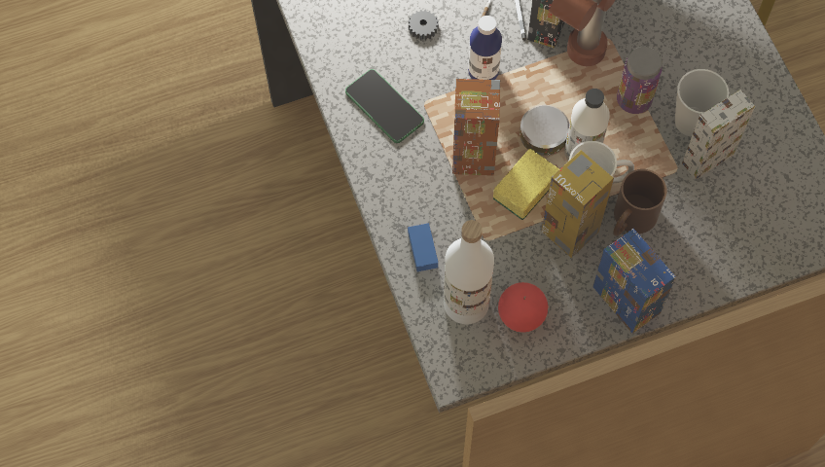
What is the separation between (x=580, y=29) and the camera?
2.30 metres

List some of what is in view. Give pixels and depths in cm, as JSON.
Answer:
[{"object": "gear", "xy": [423, 29], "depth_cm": 255.3}]

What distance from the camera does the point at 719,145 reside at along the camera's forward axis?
2.36 m

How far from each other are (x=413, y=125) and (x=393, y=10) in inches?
9.60

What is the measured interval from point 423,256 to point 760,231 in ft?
1.88

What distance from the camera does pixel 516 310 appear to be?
7.476 ft

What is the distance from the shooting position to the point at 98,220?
131.11 inches

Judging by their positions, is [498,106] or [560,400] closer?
[560,400]

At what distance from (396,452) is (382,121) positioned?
0.91 m

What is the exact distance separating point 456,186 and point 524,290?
255 millimetres

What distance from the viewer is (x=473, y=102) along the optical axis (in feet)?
7.47

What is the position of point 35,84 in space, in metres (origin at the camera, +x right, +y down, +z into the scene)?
(-0.922, -0.365, 3.479)

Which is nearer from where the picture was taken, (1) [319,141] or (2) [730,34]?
(2) [730,34]

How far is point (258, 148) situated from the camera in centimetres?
340.3

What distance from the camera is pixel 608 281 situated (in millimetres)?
2288

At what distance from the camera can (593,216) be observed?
229.5 centimetres

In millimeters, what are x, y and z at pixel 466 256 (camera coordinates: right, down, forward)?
(81, 34, 2137)
